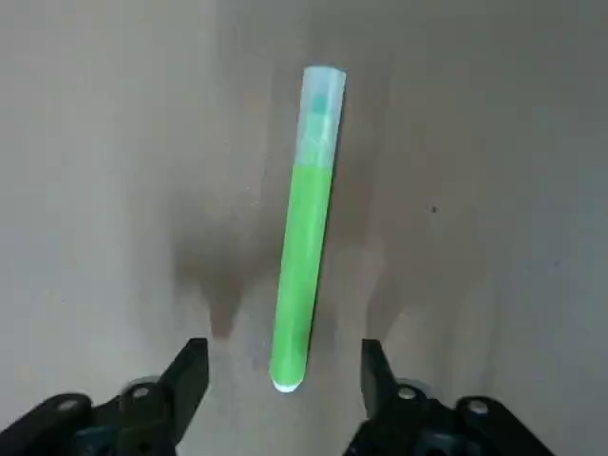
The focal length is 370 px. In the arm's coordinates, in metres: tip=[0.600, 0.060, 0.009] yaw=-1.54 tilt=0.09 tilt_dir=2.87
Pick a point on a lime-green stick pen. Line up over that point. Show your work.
Lime-green stick pen: pixel (324, 83)
Going straight down, the gripper lands at: (286, 352)
Error right in the image ≈ 0.015 m
Error up in the image ≈ 0.107 m
Image right, in the arm's axes = (cos(yaw), sin(yaw)) = (cos(-1.54), sin(-1.54)) = (0.031, -1.000)
Image up, in the arm's axes = (-sin(yaw), cos(yaw)) = (1.000, 0.031)
Move = error right · image right + error up · image up = 0.015 · (0.031, -1.000) + 0.107 · (1.000, 0.031) = (0.107, -0.012) m
Goal = tip + move = (0.600, 0.060) + (0.107, -0.012) = (0.707, 0.048) m
Length of the move = √(0.107² + (-0.012)²) = 0.108 m
Lined up before the move (within 0.02 m)? 0.108 ≥ 0.02, so no
